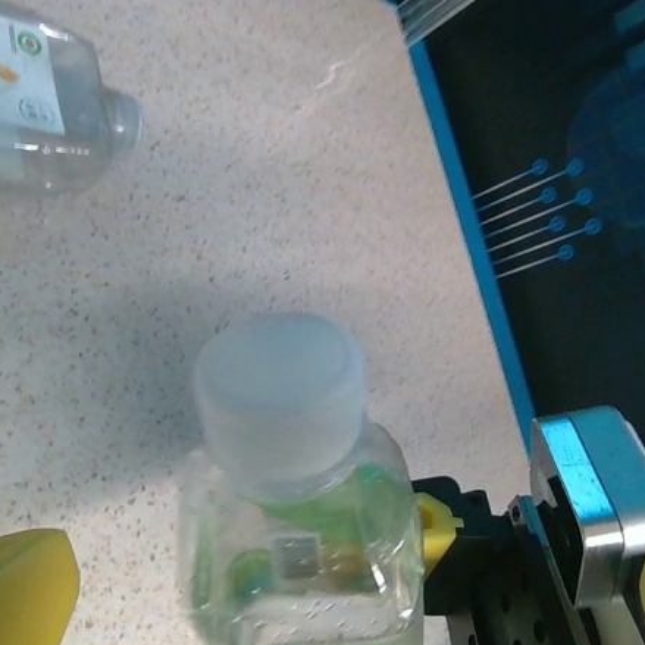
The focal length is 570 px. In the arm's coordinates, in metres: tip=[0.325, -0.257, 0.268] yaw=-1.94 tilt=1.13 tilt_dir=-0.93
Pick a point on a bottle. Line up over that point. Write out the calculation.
Bottle: at (301, 573)
Spot straight below the gripper: (192, 568)
Error right in the picture ~ 0.017 m
Error up in the picture ~ -0.001 m
Picture right, in the arm's axes = (cos(yaw), sin(yaw)) = (cos(-1.94), sin(-1.94)) = (-0.361, -0.933)
Picture up, in the arm's axes = (-sin(yaw), cos(yaw)) = (0.933, -0.361)
Move = error right * picture right + error up * picture up = 0.017 * (-0.361, -0.933) + (-0.001) * (0.933, -0.361) = (-0.007, -0.016) m
Target = tip + move = (0.325, -0.257) + (-0.007, -0.016) = (0.318, -0.273) m
Length of the move = sqrt((-0.007)**2 + (-0.016)**2) = 0.017 m
Lined up before moving (within 0.02 m)? 0.017 < 0.02, so yes
